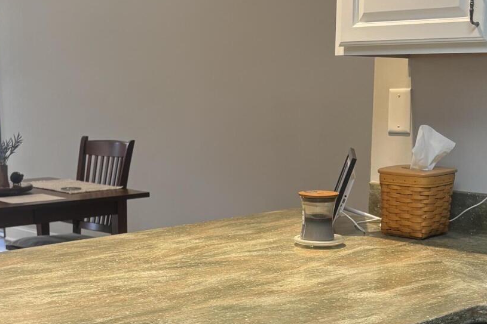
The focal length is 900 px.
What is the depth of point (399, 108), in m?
2.45
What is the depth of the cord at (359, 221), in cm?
244.9
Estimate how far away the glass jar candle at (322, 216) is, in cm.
223.5
